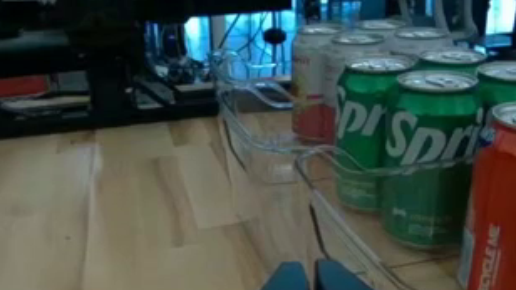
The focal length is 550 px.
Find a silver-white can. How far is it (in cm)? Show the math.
Pixel: (414, 39)
Edges: (389, 42), (453, 42)
Span in the image = 453 - 389 = 64 px
Real span ≈ 6.0 cm
Distance = focal length × real span / span in the image = 550 × 6.0 / 64 = 51.6 cm
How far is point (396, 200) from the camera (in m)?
0.41
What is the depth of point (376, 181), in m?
0.44
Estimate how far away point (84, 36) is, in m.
0.67
